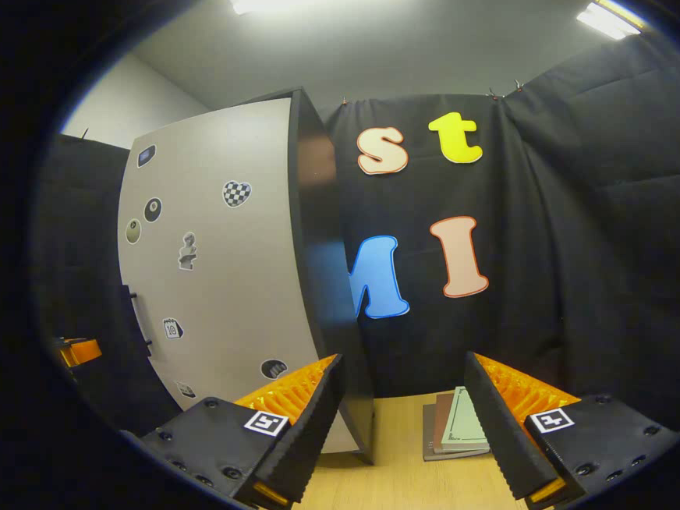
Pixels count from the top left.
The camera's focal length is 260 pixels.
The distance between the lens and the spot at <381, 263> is 82 centimeters.
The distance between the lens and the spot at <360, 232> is 83 centimeters.
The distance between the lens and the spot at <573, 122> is 43 centimeters.
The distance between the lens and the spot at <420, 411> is 63 centimeters.
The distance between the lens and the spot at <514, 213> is 69 centimeters.
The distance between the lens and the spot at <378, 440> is 52 centimeters.
